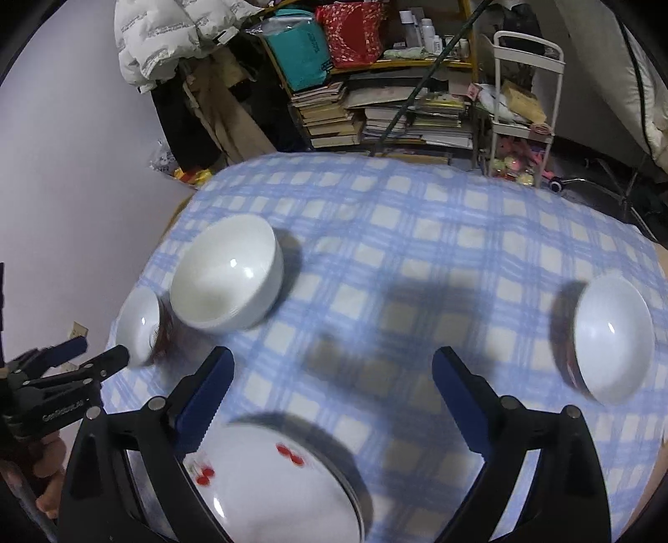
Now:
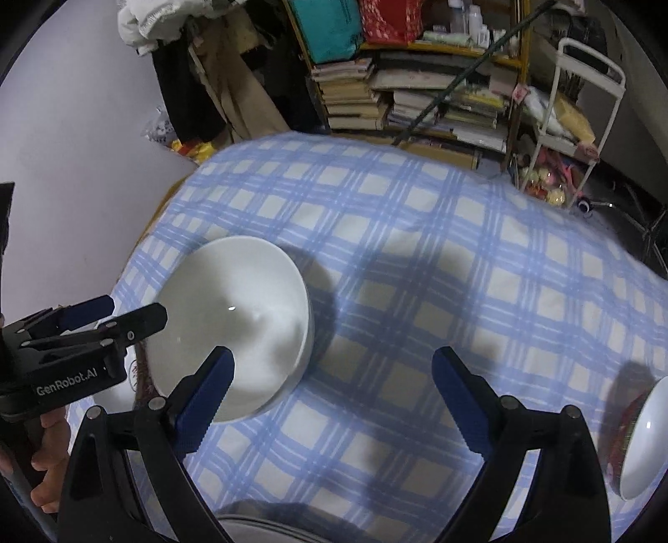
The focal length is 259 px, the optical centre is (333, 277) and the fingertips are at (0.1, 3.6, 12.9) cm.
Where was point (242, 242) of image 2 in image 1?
[241, 221]
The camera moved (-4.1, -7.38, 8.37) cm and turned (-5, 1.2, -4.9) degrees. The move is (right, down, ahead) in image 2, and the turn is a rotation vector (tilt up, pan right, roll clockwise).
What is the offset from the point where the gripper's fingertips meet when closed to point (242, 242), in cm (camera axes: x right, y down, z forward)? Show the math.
In image 1: (241, 221)
Lens distortion: too large to triangulate
Estimated depth ≈ 18.2 cm
Right of the camera ≈ -6.7 cm
Down from the camera ≈ -2.6 cm
From the fingertips = (right, down, depth) - fingertips = (-6.7, -2.6, 18.2) - (0.1, 3.6, 12.9) = (-6.8, -6.2, 5.3) cm
Between the fingers? no
